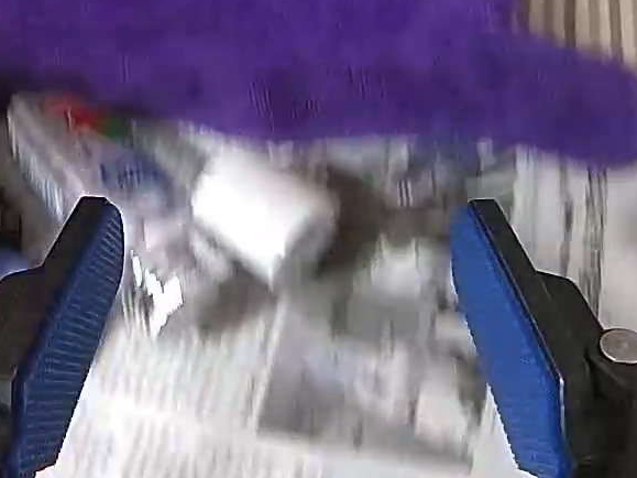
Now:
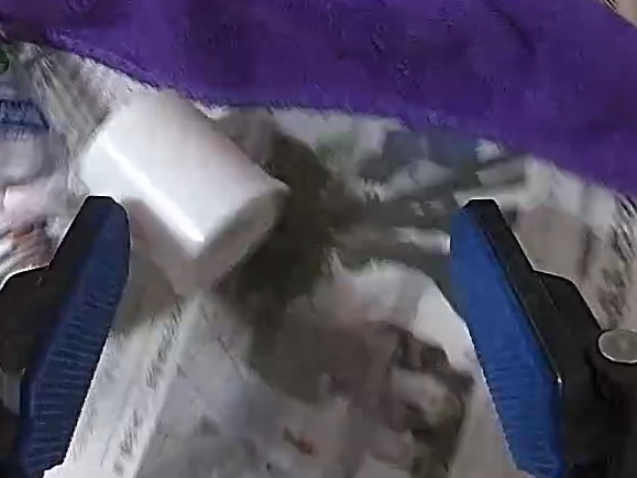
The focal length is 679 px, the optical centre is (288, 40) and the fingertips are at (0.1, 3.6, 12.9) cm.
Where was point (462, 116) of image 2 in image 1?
[462, 132]
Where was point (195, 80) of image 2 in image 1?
[261, 131]
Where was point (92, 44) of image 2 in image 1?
[182, 114]
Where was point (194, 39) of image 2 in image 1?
[254, 102]
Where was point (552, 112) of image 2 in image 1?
[528, 124]
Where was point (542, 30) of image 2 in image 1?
[515, 63]
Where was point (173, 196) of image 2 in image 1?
[256, 219]
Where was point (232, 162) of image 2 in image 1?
[297, 188]
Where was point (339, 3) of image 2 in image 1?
[361, 67]
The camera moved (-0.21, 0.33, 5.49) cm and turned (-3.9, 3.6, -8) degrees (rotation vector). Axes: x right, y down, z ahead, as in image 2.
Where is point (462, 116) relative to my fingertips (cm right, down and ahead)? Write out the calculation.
Match in image 1: (462, 132)
Lens distortion: small
Corrected for the turn = (462, 132) rotated by (3.9, -3.6, 8) degrees = (405, 104)
Parallax in x = 405 - 462 = -57 px
Pixels from centre = 405 - 288 = 117 px
Depth = (focal length * move right - pixels from centre * move ahead) / parallax = (679 * (-0.21) - 117 * 5.49) / (-57) = (-142.59 - 642.33) / (-57) = -784.92 / (-57) = 13.8 cm
Right of the camera = (x - centre x) * depth / focal length = (462 - 288) * 13.8 / 679 = 3.5 cm
Down from the camera = (y - centre y) * depth / focal length = (116 - 40) * 13.8 / 679 = 1.5 cm
Offset = (right, down, depth) - fingertips = (3.5, 1.5, 13.8) - (0.1, 3.6, 12.9) = (3.4, -2.1, 0.9) cm
Would the fingertips close on that exact spot? maybe
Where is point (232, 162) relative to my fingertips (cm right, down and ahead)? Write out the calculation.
Match in image 1: (297, 188)
Lens distortion: too large to triangulate
Depth ≈ 12.3 cm
Right of the camera = (x - centre x) * depth / focal length = (232 - 288) * 12.3 / 679 = -1.0 cm
Down from the camera = (y - centre y) * depth / focal length = (162 - 40) * 12.3 / 679 = 2.2 cm
Offset = (right, down, depth) - fingertips = (-1.0, 2.2, 12.3) - (0.1, 3.6, 12.9) = (-1.1, -1.4, -0.6) cm
Would the fingertips close on that exact spot? maybe
